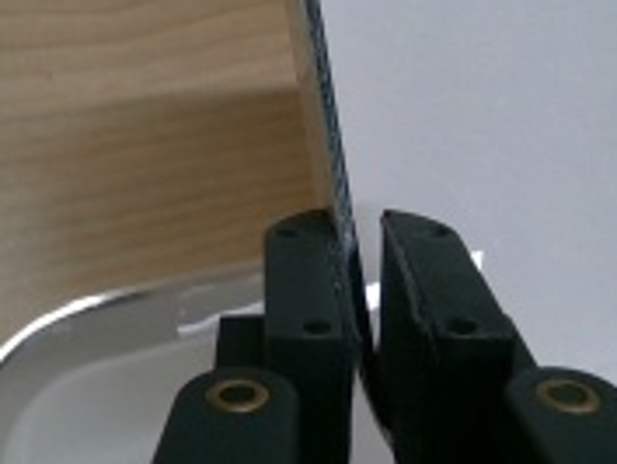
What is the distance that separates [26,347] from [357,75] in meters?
0.09

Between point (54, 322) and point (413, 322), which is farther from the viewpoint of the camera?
point (54, 322)

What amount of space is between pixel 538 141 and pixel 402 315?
0.08 m

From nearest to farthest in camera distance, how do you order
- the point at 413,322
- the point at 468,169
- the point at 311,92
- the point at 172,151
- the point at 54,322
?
the point at 413,322 < the point at 311,92 < the point at 468,169 < the point at 54,322 < the point at 172,151

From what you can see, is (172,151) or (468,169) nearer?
(468,169)

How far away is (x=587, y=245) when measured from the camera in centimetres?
15.2

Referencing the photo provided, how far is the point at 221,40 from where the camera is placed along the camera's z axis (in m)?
0.20

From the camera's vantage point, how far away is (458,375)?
0.08 m

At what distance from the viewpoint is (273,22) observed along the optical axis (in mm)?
215

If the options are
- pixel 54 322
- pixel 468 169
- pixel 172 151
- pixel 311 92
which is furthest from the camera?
pixel 172 151

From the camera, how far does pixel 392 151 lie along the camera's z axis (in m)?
0.13

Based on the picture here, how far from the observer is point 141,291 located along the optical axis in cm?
17.0

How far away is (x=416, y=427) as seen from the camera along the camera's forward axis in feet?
0.27

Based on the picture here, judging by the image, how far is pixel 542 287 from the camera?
143 millimetres

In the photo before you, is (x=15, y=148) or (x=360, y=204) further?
(x=15, y=148)

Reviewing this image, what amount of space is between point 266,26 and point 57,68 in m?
0.06

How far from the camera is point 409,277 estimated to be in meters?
0.09

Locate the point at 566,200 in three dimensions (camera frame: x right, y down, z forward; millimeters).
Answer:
(51, -6, 151)

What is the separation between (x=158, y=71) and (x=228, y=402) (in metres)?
0.14

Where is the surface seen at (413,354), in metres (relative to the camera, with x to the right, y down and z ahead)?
(0.011, 0.013, 0.082)

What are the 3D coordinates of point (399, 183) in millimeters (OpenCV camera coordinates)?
(15, -8, 129)

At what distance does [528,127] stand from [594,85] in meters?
0.02

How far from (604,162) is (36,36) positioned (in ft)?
0.44
